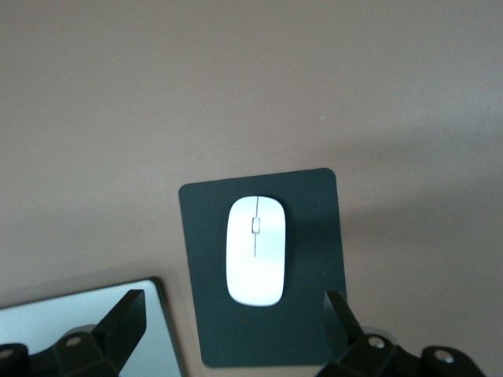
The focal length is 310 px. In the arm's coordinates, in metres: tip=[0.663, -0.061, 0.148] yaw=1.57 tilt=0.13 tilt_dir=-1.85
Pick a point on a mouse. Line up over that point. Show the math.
Mouse: pixel (255, 250)
Spot straight below the gripper: (260, 248)
Error right in the picture ≈ -0.004 m
Error up in the picture ≈ -0.001 m
Picture right, in the arm's axes = (cos(yaw), sin(yaw)) = (cos(1.57), sin(1.57)) = (0.001, 1.000)
Picture up, in the arm's axes = (-sin(yaw), cos(yaw)) = (-1.000, 0.001)
Move = error right · picture right + error up · picture up = -0.004 · (0.001, 1.000) + (-0.001) · (-1.000, 0.001) = (0.001, -0.004) m
Goal = tip + move = (0.663, -0.061) + (0.001, -0.004) = (0.664, -0.065) m
Length of the move = √(0.001² + (-0.004)²) = 0.004 m
Lined up already (within 0.02 m)? 0.004 < 0.02, so yes
